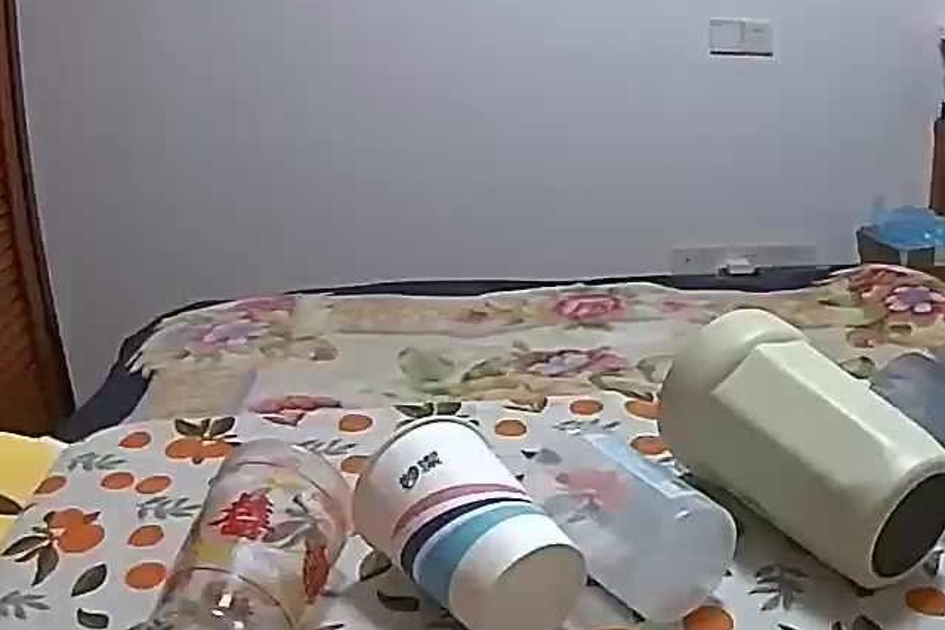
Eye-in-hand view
[request] If you faced the camera, which of your ears, left or right, would be nearer to the large cream cup at (809, 454)?
[reply] Left
[request] A sideways reach starts at the large cream cup at (809, 454) and ends at the white striped cup at (469, 528). Which image direction is that, right or left?
[reply] Left
